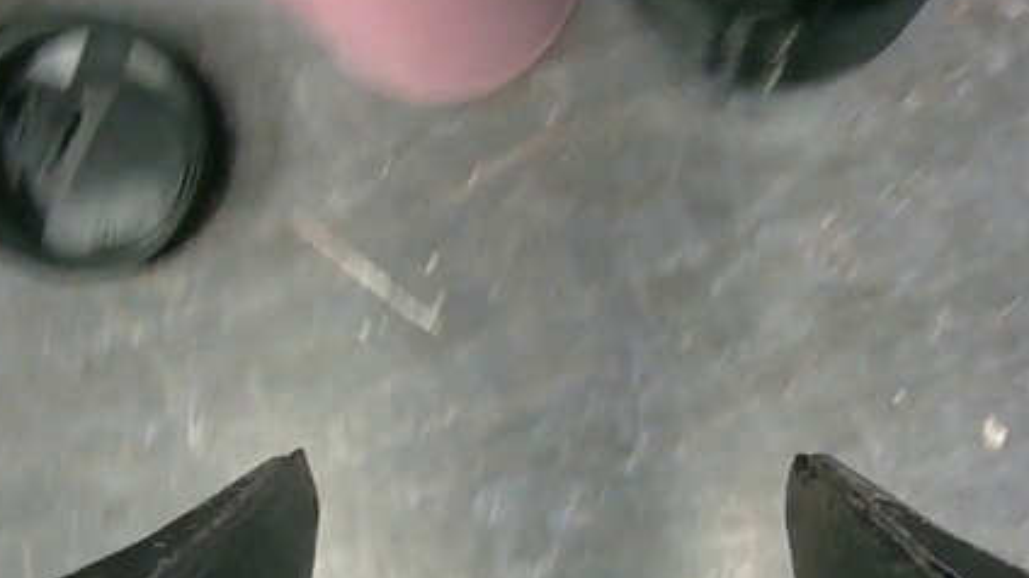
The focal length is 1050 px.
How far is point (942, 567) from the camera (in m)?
0.100
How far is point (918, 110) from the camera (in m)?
0.369
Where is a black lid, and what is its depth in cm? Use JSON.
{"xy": [83, 129], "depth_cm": 36.6}
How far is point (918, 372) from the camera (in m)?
0.370
